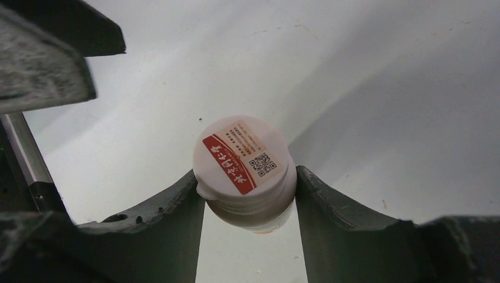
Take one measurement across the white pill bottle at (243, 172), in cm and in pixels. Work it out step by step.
True span ≈ 4.8 cm
Edges: (235, 225), (253, 117)
Apparent span = √((253 − 235)² + (225 − 117)²) = 109 px
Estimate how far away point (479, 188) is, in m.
0.20
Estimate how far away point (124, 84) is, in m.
0.28
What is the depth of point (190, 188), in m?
0.11
